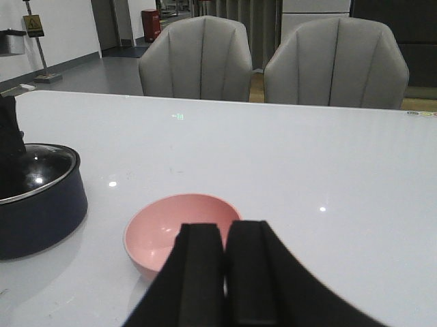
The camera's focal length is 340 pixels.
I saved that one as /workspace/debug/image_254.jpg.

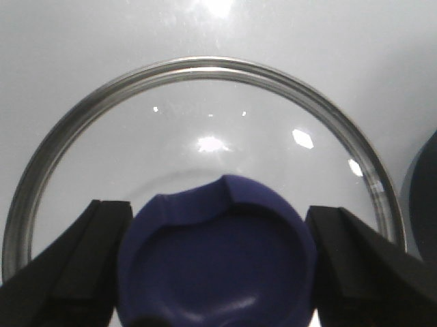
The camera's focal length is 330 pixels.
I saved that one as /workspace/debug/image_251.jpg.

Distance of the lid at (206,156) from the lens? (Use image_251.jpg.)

23.8 cm

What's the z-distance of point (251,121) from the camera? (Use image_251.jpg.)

24.0 cm

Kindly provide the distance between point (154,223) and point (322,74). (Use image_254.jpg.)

104.1 cm

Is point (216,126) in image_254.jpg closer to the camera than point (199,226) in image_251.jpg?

no

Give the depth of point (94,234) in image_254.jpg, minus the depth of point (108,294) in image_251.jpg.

37.8 cm

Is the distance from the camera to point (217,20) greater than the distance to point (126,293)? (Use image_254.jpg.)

yes

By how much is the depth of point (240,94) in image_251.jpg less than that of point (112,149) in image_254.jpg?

45.8 cm

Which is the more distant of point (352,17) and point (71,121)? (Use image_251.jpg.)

point (352,17)

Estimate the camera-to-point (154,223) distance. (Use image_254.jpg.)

41.6 cm

